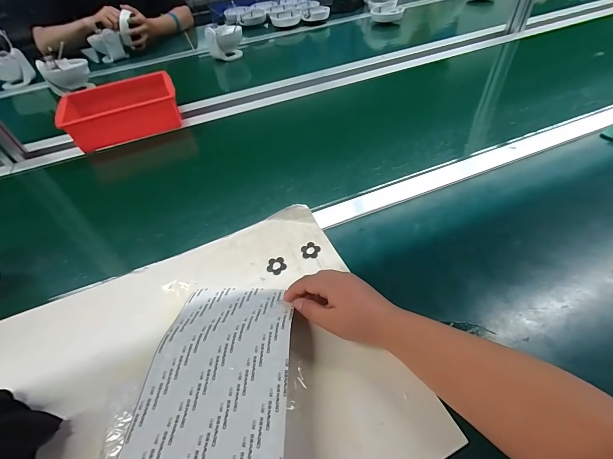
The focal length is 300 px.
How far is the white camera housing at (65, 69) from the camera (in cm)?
86.0
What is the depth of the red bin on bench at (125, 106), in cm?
69.8
